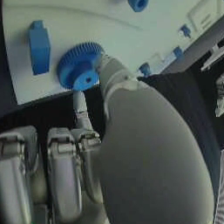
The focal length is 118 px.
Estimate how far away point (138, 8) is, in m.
0.068
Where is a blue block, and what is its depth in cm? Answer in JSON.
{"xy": [38, 48], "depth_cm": 6.0}
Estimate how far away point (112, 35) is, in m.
0.123
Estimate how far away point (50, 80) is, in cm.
13.3
